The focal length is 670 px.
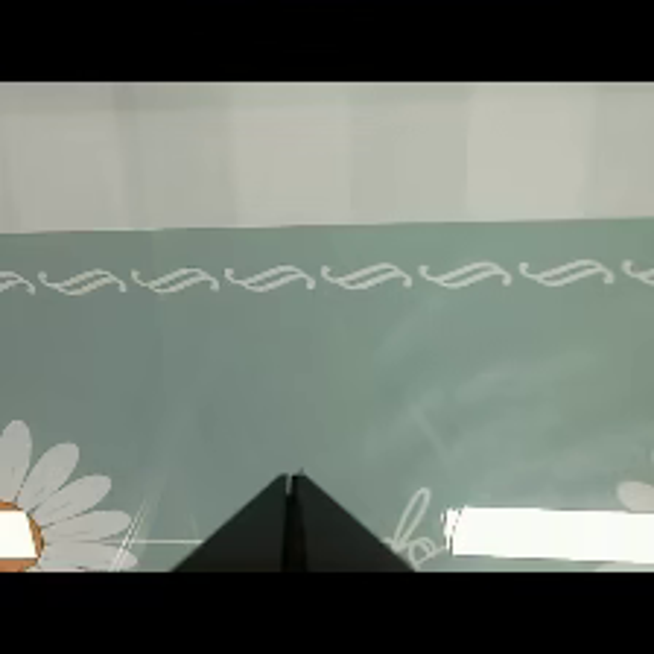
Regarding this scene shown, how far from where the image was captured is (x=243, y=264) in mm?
259

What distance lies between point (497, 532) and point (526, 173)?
157mm

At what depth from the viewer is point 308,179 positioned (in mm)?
245

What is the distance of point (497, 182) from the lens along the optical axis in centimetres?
24.2

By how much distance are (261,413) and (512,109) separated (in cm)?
15.0

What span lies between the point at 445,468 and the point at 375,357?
0.200ft

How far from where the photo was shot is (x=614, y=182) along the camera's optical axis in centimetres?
24.0

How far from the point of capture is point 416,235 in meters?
0.251

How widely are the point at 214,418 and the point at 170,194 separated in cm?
9.5

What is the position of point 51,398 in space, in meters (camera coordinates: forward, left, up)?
(0.286, 0.099, -0.015)

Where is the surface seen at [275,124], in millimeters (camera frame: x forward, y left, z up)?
(238, 3, 85)

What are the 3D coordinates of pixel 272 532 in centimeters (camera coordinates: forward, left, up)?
(15.1, 0.2, -3.8)

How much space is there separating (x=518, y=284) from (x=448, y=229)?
35 millimetres

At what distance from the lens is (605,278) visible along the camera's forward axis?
0.254 meters

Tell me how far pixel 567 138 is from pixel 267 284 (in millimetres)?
119

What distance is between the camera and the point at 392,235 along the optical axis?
25.1cm

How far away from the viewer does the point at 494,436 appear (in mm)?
282

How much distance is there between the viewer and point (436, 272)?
0.256 meters
